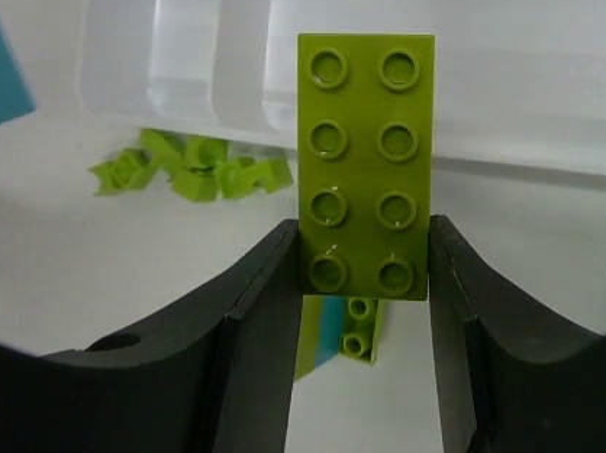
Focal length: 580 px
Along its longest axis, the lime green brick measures 6.1 cm.
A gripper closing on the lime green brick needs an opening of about 3.0 cm.
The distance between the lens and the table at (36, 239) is 33.9 cm.
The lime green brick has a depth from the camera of 13.2 cm.
